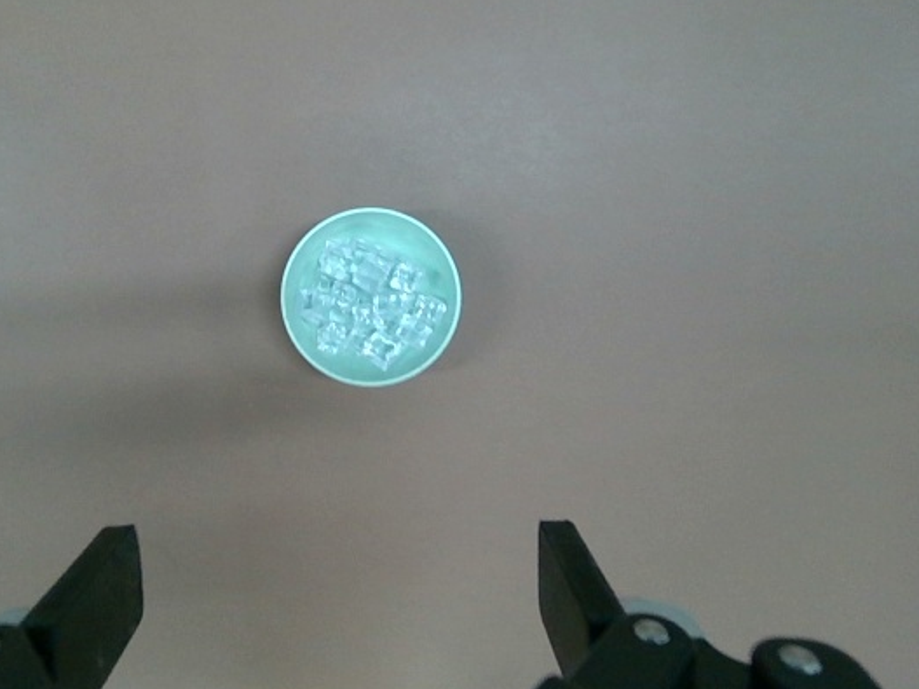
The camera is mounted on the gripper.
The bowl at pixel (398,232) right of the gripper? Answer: Yes
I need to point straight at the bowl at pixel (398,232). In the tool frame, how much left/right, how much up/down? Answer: 1.0 inches to the right, 2.4 inches up
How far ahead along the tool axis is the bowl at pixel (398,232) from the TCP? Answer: 14.0 inches
